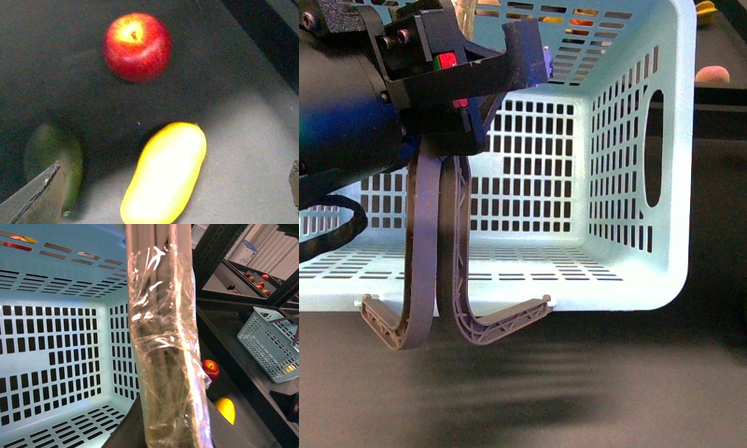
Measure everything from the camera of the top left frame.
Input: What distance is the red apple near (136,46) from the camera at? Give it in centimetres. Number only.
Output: 30.4
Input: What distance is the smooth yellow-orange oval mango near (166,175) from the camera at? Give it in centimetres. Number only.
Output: 26.1
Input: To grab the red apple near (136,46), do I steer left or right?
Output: left
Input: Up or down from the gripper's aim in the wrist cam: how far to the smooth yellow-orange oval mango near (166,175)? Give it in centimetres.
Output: 11.8 down
